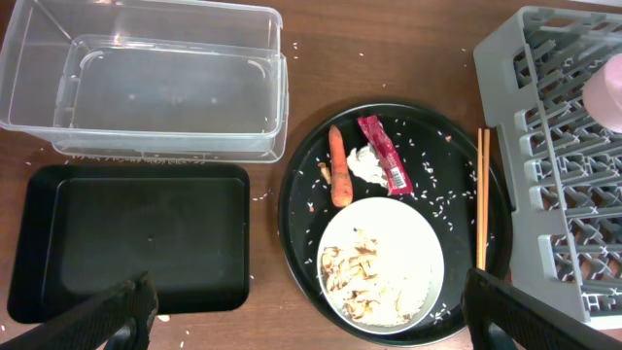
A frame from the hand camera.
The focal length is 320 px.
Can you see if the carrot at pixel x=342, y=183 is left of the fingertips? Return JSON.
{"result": false}

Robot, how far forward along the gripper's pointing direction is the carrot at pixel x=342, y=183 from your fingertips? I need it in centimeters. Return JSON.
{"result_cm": 33.3}

